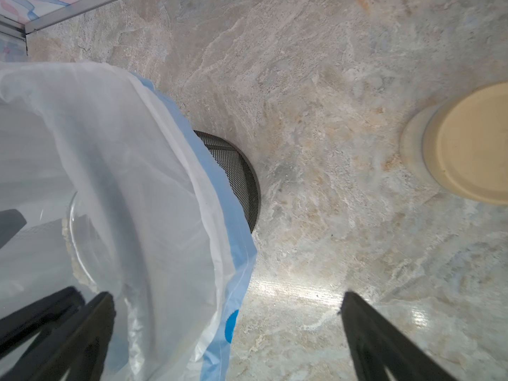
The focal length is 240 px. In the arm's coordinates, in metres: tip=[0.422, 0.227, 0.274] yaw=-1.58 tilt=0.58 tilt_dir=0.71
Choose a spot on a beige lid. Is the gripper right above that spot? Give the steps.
Beige lid: pixel (503, 139)
Spot straight below the gripper: (305, 202)
Error right in the picture ≈ 0.146 m
Error up in the picture ≈ 0.070 m
Picture right, in the arm's axes = (cos(yaw), sin(yaw)) = (cos(-1.58), sin(-1.58)) = (-0.009, -1.000)
Picture up, in the arm's axes = (-sin(yaw), cos(yaw)) = (1.000, -0.009)
Move = error right · picture right + error up · picture up = 0.146 · (-0.009, -1.000) + 0.070 · (1.000, -0.009) = (0.069, -0.147) m
Goal = tip + move = (0.422, 0.227) + (0.069, -0.147) = (0.491, 0.080) m
Length of the move = √(0.069² + (-0.147)²) = 0.162 m
Lined up (within 0.02 m)? 0.162 ≥ 0.02, so no
